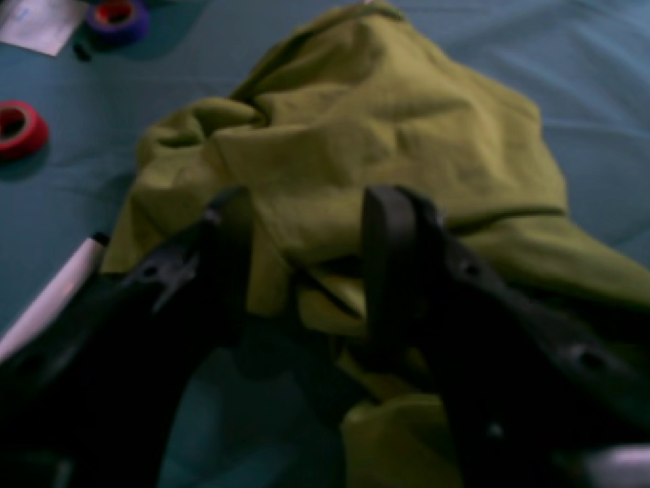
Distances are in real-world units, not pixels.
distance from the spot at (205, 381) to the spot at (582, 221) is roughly 290mm
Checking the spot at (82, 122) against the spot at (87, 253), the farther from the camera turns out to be the spot at (82, 122).
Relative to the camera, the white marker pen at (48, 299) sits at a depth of 233mm.
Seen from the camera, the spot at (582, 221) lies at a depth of 277mm.
